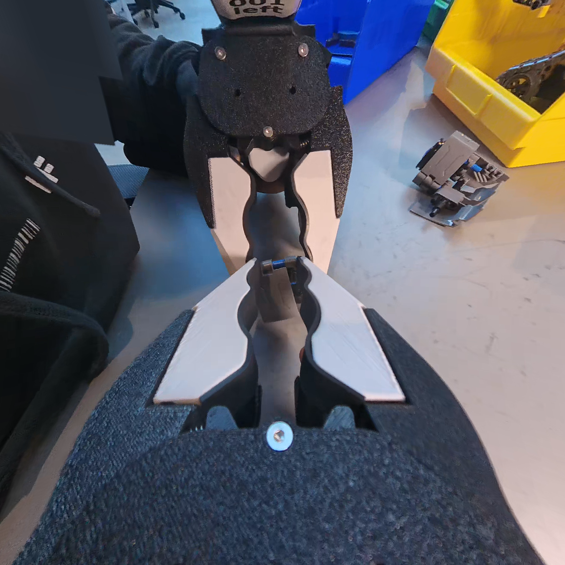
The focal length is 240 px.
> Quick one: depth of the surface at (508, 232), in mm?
210 mm
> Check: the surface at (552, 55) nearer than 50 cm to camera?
yes
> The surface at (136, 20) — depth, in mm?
3035 mm
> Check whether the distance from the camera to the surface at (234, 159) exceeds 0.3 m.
no
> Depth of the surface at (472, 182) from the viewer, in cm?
23.1 cm
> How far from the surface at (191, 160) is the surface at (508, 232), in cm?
26.5 cm
